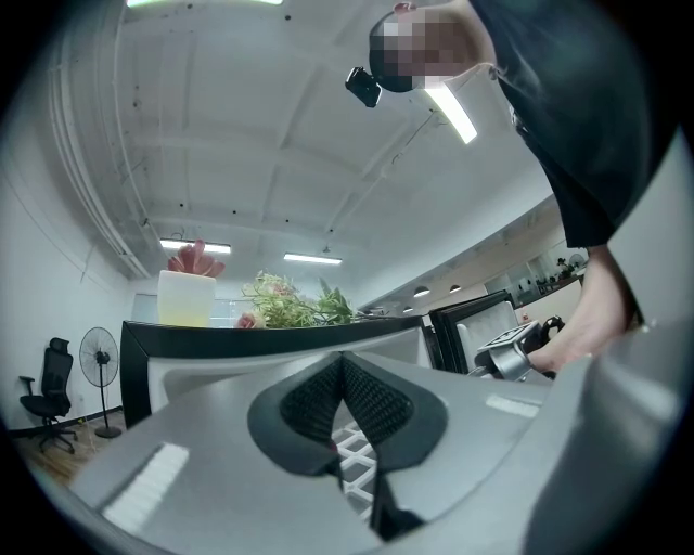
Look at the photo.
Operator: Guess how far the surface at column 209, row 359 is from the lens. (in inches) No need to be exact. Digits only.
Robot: 3
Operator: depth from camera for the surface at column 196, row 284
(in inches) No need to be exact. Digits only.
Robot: 4
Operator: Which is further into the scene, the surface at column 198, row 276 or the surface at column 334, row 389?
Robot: surface at column 198, row 276
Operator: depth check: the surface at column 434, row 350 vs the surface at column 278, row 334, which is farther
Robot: surface at column 434, row 350
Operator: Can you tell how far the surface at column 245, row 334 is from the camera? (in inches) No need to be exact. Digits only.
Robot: 4
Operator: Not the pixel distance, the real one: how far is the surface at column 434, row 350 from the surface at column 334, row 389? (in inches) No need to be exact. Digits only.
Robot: 11
